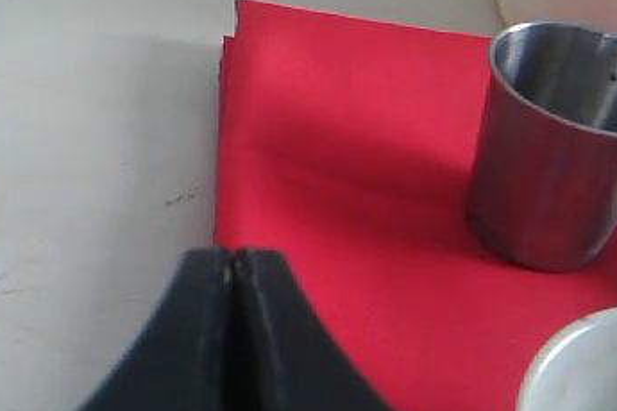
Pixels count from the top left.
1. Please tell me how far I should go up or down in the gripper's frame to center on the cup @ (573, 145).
down by 6.2 centimetres
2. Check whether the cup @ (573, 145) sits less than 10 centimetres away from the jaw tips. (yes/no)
no
